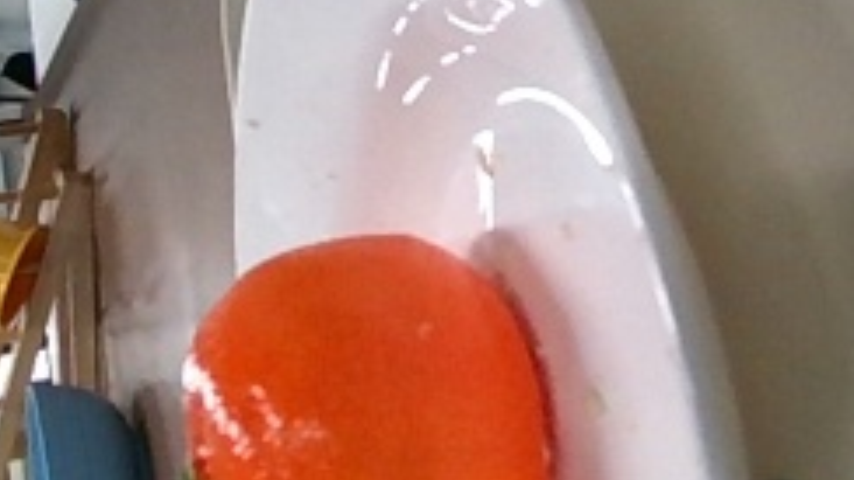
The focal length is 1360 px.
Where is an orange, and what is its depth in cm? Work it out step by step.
Position in the image: (369, 432)
Edges: (194, 460), (546, 432)
Span in pixels = √((546 - 194)² + (460 - 432)²) = 353 px
Actual span ≈ 5.8 cm
Distance = focal length × actual span / span in pixels = 1360 × 5.8 / 353 = 22.3 cm
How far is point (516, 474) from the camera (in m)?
0.22
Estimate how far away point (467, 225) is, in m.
0.26
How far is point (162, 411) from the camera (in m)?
0.70
